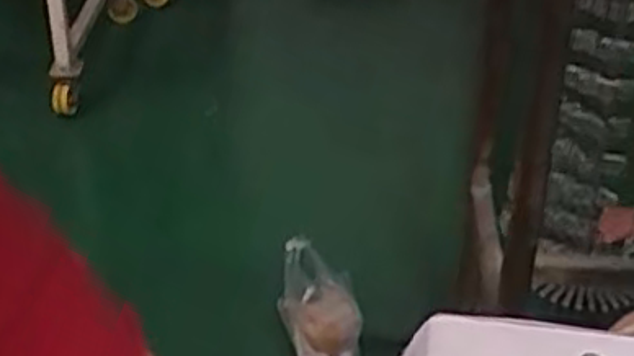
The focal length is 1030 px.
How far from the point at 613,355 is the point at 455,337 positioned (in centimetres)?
7.7

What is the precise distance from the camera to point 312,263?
1550mm

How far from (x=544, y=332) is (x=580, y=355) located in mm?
22

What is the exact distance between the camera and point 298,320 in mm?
1583

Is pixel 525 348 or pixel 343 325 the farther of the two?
pixel 343 325

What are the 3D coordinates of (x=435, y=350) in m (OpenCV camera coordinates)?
(0.057, 0.083, 0.498)

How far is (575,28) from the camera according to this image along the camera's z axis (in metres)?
1.63

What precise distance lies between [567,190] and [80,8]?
1.49 metres

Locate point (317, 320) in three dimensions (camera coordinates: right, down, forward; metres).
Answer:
(0.001, 0.214, 1.547)

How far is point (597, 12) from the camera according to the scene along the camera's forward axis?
167.5 centimetres

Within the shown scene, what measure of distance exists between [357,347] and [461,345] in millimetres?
1084

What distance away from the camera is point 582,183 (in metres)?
1.67

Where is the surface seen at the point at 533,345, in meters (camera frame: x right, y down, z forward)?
(0.104, 0.081, 0.497)

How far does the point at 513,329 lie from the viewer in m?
0.51

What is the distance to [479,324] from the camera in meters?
0.52

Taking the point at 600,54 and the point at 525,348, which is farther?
the point at 600,54

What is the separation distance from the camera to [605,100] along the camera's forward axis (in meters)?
1.66

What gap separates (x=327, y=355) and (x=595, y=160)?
1.845ft

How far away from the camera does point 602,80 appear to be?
1.65m

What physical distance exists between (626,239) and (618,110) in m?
0.42
